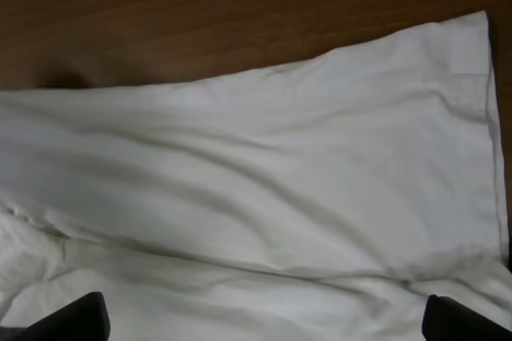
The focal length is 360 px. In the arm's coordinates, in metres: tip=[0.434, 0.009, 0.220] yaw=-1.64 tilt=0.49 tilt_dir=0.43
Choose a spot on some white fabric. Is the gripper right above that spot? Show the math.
White fabric: pixel (268, 200)
Going straight down, the gripper lands at: (337, 219)
Gap right in the image ≈ -0.065 m
Gap up in the image ≈ 0.016 m
Image right, in the arm's axes = (cos(yaw), sin(yaw)) = (cos(-1.64), sin(-1.64)) = (-0.069, -0.998)
Image up, in the arm's axes = (-sin(yaw), cos(yaw)) = (0.998, -0.069)
Move = gap right × image right + gap up × image up = -0.065 × (-0.069, -0.998) + 0.016 × (0.998, -0.069) = (0.020, 0.064) m
Target = tip + move = (0.434, 0.009) + (0.020, 0.064) = (0.454, 0.073) m
Distance to move = √(0.020² + 0.064²) = 0.067 m
Lined up (within 0.02 m)? 0.067 ≥ 0.02, so no
